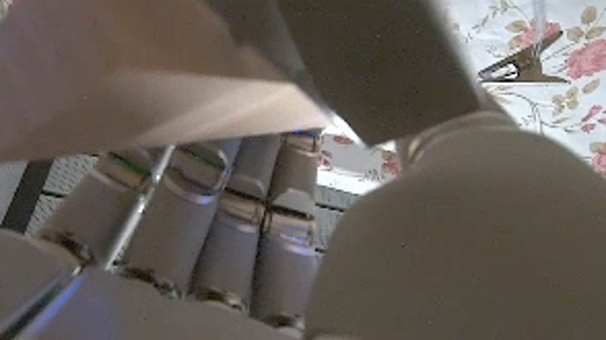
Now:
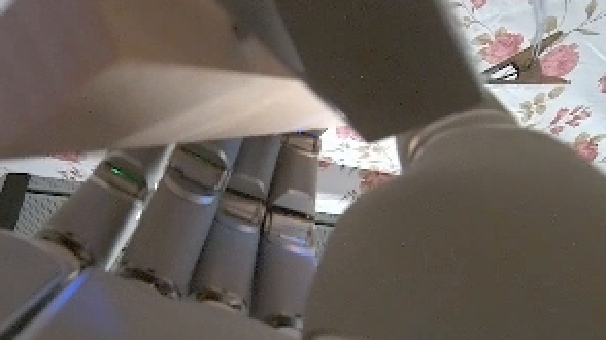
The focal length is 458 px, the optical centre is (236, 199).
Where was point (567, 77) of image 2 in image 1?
[602, 73]
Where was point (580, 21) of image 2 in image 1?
out of view
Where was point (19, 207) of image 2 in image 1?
[51, 162]
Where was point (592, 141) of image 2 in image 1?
out of view
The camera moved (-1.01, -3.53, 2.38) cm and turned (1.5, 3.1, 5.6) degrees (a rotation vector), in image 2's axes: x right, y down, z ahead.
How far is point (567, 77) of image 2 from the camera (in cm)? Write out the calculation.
In image 1: (602, 73)
Lens distortion: small, but non-square pixels can throw off triangulation
Depth by eye ~ 68.1 cm
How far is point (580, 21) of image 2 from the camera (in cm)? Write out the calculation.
In image 1: out of view, so can't triangulate
Depth by eye ~ 62.0 cm
